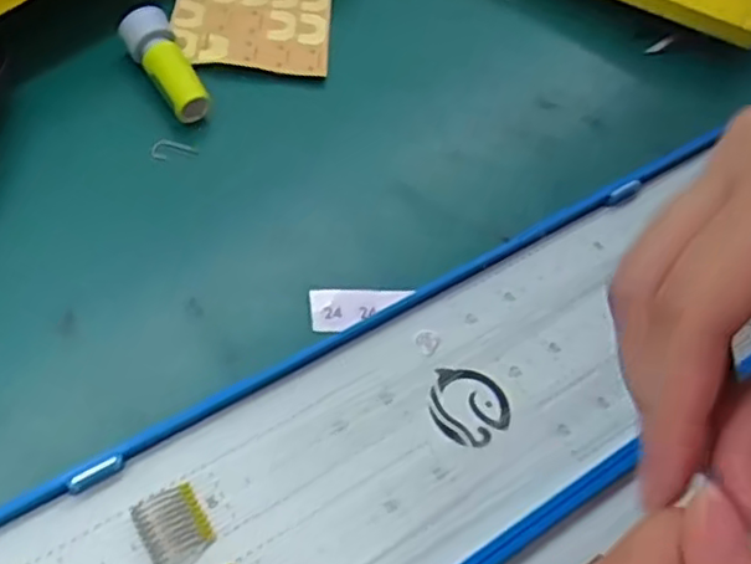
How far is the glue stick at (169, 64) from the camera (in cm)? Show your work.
Edge pixels: (133, 9), (194, 124)
Physical size ~ 6.2 cm
Apparent size = sqrt((194 - 133)**2 + (124 - 9)**2) = 130 px
Focal length ~ 780 px
Depth = focal length * physical size / apparent size = 780 * 6.2 / 130 = 37.2 cm
